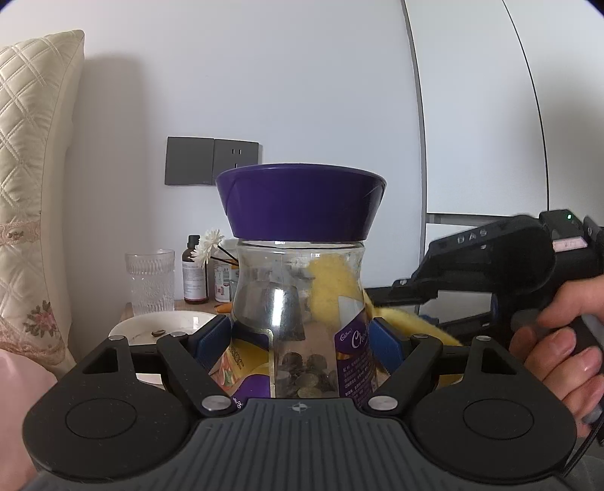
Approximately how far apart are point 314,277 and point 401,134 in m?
0.645

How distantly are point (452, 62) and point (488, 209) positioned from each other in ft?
1.326

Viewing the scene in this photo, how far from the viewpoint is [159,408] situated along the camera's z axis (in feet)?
0.177

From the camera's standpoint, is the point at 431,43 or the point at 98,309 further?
the point at 431,43

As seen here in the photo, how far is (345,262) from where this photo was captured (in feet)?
0.424

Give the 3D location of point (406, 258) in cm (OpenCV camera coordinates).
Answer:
(25.9, 1.1, 67.7)

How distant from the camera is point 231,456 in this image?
4.3 centimetres

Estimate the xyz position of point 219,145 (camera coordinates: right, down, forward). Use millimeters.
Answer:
(-152, -197, 473)

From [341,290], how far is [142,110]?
1.614 ft

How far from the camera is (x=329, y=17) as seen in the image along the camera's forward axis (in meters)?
0.529

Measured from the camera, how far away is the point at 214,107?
0.459 meters

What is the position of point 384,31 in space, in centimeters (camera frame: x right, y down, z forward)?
(23.0, -63.2, 59.6)

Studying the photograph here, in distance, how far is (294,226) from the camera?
12.0cm

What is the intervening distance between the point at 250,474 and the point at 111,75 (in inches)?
23.58

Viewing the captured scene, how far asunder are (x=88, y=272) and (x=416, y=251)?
72.8 centimetres

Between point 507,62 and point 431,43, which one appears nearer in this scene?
point 507,62

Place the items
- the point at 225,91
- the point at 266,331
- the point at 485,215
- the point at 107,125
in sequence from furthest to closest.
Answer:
the point at 485,215
the point at 225,91
the point at 107,125
the point at 266,331

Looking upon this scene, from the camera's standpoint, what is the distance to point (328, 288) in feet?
0.413

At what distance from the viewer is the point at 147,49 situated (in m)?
0.377

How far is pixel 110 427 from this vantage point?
0.043 meters

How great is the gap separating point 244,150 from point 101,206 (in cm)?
28.1

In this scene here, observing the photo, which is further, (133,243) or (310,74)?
(310,74)

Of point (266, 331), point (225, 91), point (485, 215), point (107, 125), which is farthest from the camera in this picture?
point (485, 215)
